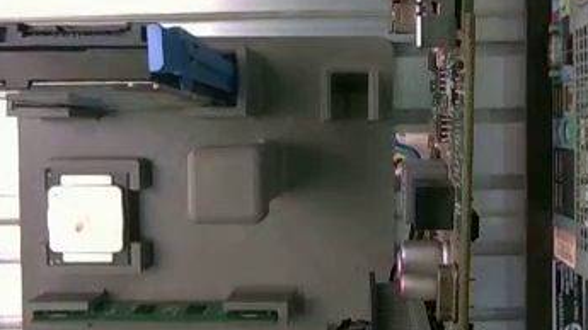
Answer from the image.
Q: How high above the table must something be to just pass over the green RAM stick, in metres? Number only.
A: 0.030
